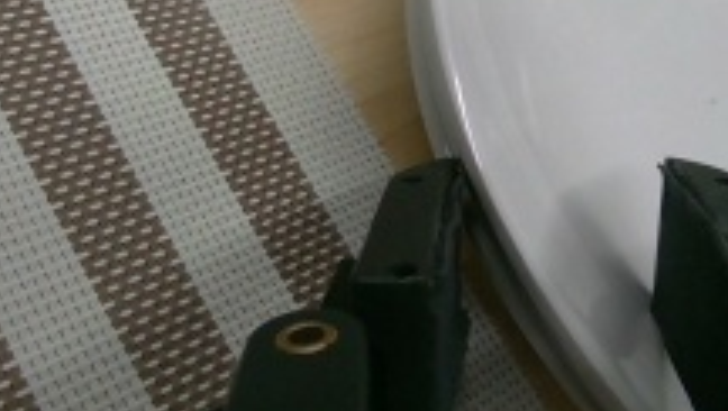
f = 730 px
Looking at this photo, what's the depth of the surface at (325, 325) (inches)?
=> 2.7 in, roughly.
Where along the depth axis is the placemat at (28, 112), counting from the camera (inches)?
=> The placemat at (28, 112) sits about 4.4 in away.
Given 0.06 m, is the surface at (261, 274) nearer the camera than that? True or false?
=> false
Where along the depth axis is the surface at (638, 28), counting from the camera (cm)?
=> It's about 14.8 cm away.
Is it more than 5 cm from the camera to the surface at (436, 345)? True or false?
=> true
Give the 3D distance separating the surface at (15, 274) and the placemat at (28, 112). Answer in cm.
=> About 2.4 cm apart.
